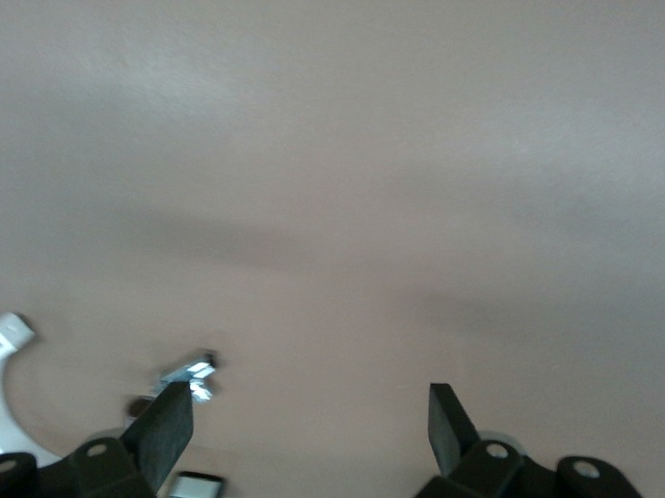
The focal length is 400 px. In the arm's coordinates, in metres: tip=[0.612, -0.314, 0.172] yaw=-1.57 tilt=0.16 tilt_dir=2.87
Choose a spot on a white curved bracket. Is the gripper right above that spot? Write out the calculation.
White curved bracket: at (15, 332)
Where the gripper would land: (332, 275)
Gap right in the picture ≈ -0.286 m
Gap up in the picture ≈ -0.051 m
Picture right, in the arm's axes = (cos(yaw), sin(yaw)) = (cos(-1.57), sin(-1.57)) = (0.001, -1.000)
Picture up, in the arm's axes = (-sin(yaw), cos(yaw)) = (1.000, 0.001)
Move = gap right × picture right + gap up × picture up = -0.286 × (0.001, -1.000) + (-0.051) × (1.000, 0.001) = (-0.051, 0.286) m
Target = tip + move = (0.612, -0.314) + (-0.051, 0.286) = (0.561, -0.028) m
Length of the move = √((-0.051)² + 0.286²) = 0.291 m
Lined up (within 0.02 m)? 0.291 ≥ 0.02, so no
